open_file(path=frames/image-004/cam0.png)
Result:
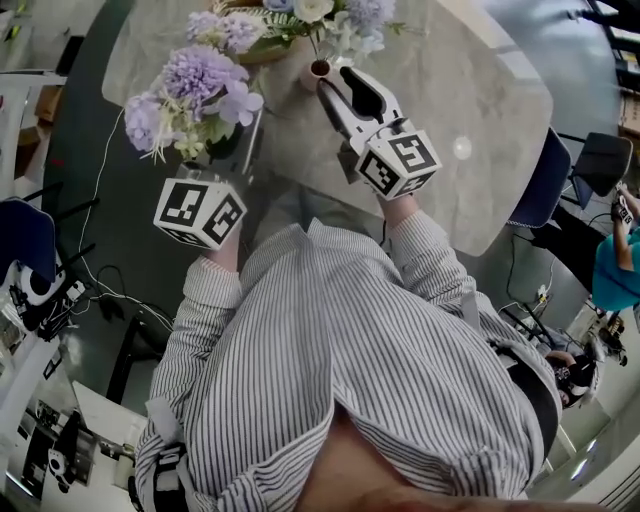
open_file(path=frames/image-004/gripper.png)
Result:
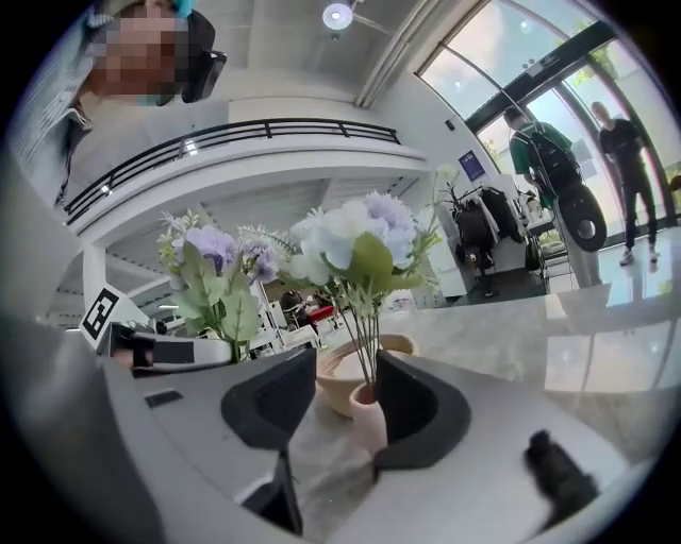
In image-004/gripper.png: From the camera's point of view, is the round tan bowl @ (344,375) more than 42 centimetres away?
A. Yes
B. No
B
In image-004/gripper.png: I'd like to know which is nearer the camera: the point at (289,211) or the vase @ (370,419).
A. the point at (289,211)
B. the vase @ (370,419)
B
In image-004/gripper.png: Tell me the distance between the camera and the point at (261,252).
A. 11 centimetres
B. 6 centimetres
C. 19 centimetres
C
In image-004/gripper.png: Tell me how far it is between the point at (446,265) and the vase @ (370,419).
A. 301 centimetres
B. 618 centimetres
A
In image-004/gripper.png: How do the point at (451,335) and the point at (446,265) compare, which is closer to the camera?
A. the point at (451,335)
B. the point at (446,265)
A
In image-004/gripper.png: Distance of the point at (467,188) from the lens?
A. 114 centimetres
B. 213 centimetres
B
